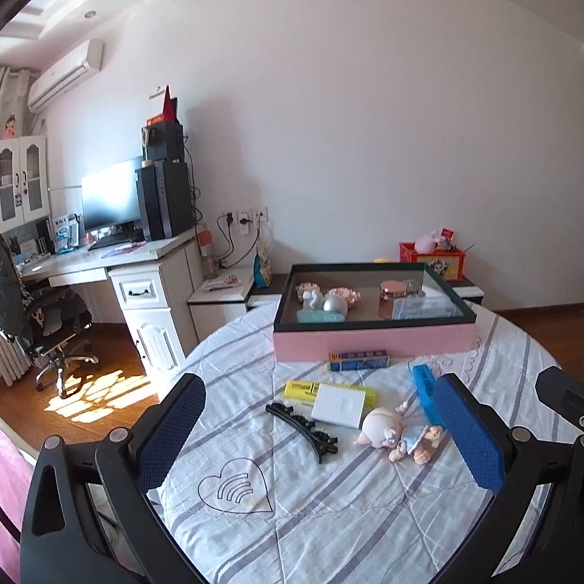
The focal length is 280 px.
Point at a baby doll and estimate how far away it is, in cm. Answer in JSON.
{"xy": [393, 435], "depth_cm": 21.9}
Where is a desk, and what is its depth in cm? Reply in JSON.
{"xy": [99, 260], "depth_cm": 98.1}
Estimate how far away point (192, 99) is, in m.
1.167
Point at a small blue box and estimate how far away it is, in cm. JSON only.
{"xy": [359, 360], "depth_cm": 34.5}
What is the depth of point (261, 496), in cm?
18.7
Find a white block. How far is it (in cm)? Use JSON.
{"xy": [339, 405], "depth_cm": 26.4}
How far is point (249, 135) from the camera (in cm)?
128.2
